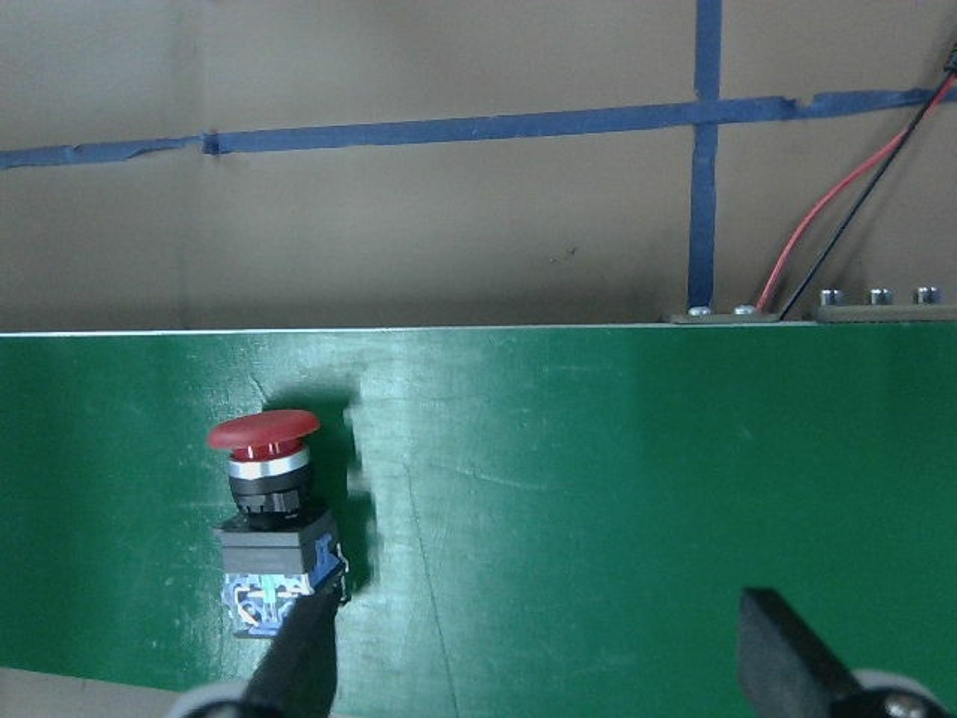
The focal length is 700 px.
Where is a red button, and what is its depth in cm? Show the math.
Pixel: (271, 434)
Opposite edges: (213, 447), (319, 424)
Size in pixels = √((319 - 213)² + (447 - 424)²) = 108 px
Actual size ≈ 3.8 cm
Distance from the camera = focal length × actual size / size in pixels = 700 × 3.8 / 108 = 24.6 cm
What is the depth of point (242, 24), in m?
0.341
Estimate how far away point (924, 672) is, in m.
0.224
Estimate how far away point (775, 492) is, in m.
0.232
